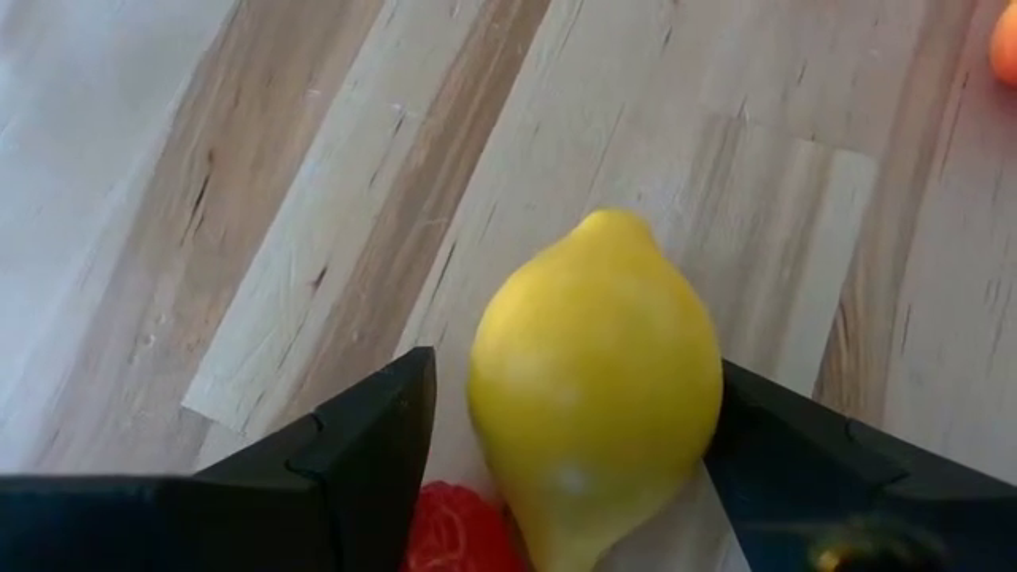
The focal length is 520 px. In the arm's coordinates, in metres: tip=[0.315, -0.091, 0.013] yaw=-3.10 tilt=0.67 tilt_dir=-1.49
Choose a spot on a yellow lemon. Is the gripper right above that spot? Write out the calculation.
Yellow lemon: at (591, 382)
Going straight down, the gripper lands at: (559, 379)
Gap right in the image: about 0.003 m
Gap up in the image: about -0.005 m
Image right, in the arm's axes = (cos(yaw), sin(yaw)) = (cos(-3.10), sin(-3.10)) = (-0.999, -0.042)
Image up, in the arm's axes = (-sin(yaw), cos(yaw)) = (0.042, -0.999)
Move = gap right * image right + gap up * image up = 0.003 * (-0.999, -0.042) + (-0.005) * (0.042, -0.999) = (-0.003, 0.005) m
Target = tip + move = (0.315, -0.091) + (-0.003, 0.005) = (0.312, -0.086) m
Distance to move = sqrt((-0.003)^2 + 0.005^2) = 0.006 m
Lined up (within 0.02 m)? 0.006 < 0.02, so yes
